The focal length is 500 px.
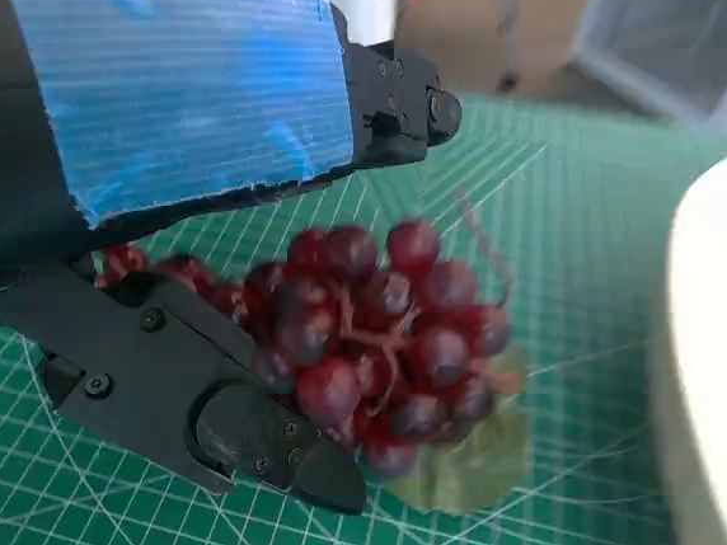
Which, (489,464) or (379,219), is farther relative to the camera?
(379,219)

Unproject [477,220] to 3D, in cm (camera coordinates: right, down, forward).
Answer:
(5.5, -2.5, 24.1)

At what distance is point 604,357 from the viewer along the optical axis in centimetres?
19.2

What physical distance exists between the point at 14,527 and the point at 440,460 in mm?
129

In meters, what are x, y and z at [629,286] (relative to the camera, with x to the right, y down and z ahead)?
(0.116, 0.006, 0.216)

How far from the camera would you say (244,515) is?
15.1cm

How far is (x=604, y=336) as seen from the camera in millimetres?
198

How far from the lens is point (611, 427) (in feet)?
0.567

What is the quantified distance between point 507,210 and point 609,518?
0.142 meters

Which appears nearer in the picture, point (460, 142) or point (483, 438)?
point (483, 438)

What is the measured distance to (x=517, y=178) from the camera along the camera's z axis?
26.3 cm

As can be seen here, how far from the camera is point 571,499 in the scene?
0.156m

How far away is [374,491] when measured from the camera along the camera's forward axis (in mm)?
156

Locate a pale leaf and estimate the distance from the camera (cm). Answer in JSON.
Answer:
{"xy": [465, 469], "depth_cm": 14.7}

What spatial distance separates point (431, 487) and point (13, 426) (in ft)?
0.466

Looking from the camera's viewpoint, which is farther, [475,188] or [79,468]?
[475,188]

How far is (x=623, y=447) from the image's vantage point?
168mm

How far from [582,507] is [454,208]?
5.53 inches
